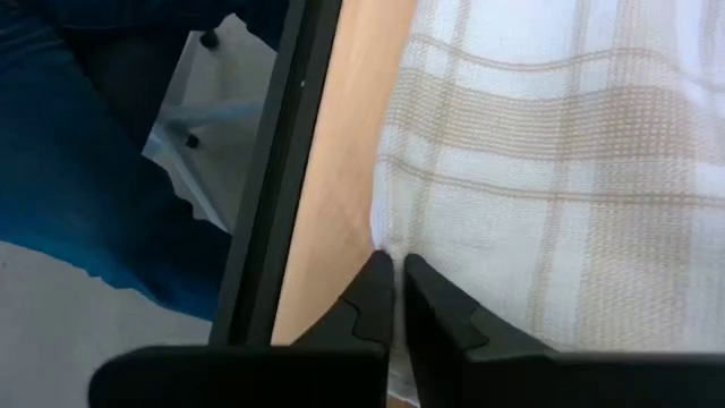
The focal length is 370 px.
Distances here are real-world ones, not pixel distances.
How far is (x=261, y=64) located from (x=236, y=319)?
100.6 cm

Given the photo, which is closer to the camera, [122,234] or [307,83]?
[307,83]

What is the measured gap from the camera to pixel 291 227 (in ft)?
0.367

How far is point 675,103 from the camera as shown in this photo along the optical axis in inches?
4.00

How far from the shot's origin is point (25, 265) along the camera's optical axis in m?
1.033

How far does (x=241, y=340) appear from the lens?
4.24 inches

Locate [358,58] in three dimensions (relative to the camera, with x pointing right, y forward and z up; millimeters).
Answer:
(-1, 120, 48)

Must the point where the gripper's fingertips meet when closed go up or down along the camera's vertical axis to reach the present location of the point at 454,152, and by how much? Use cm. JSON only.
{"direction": "up", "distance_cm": 3.5}

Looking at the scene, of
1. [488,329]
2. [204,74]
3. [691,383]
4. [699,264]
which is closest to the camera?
[691,383]

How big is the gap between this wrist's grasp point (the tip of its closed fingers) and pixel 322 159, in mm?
41

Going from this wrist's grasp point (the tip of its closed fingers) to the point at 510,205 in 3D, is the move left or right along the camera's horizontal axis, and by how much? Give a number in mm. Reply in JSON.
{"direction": "right", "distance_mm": 33}

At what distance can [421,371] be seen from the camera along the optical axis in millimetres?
83

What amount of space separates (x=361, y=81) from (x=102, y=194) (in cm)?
43.5

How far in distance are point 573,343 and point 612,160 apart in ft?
0.173

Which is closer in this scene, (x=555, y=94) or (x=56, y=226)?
(x=555, y=94)

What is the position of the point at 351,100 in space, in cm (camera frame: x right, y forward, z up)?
(-0.4, 11.8, 3.4)

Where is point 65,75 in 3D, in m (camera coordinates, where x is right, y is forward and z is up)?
(-0.374, 0.457, 0.164)

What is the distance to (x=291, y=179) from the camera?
0.114 m

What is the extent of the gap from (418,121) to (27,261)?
53.26 inches

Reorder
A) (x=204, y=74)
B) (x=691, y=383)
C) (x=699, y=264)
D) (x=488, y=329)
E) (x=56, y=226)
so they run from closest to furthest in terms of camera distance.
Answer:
(x=691, y=383), (x=488, y=329), (x=699, y=264), (x=56, y=226), (x=204, y=74)

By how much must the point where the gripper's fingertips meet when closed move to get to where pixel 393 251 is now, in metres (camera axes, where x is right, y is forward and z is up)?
(-0.002, -0.004, 0.006)

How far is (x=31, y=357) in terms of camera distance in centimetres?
97.6

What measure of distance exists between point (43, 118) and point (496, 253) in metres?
0.528

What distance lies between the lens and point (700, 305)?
0.093 meters

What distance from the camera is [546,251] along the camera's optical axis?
0.103 metres

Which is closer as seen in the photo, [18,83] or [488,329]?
[488,329]

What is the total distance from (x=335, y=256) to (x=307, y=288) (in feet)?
0.041
